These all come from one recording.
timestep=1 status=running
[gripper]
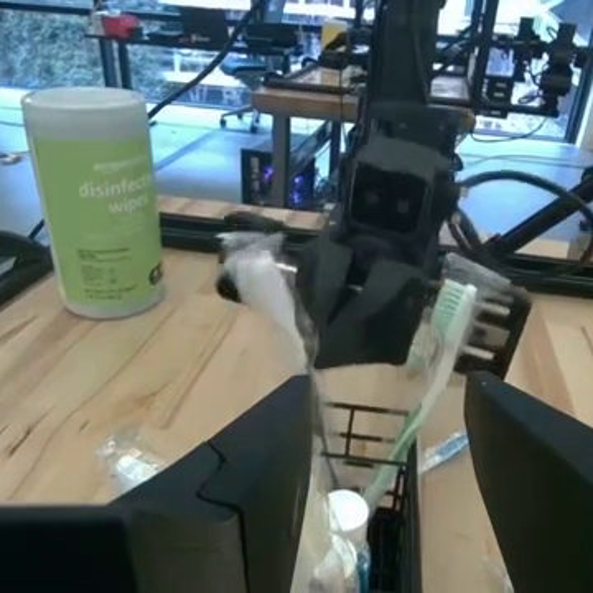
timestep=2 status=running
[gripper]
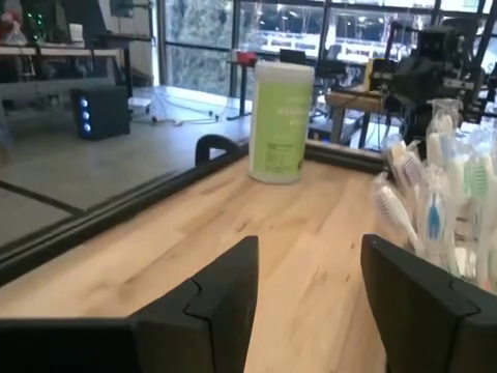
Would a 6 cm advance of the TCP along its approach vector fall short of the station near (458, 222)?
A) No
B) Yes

B

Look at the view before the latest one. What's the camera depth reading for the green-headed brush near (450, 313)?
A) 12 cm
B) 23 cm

B

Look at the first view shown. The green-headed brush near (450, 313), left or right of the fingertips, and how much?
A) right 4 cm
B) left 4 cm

A

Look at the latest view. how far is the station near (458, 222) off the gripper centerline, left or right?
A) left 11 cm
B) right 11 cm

B

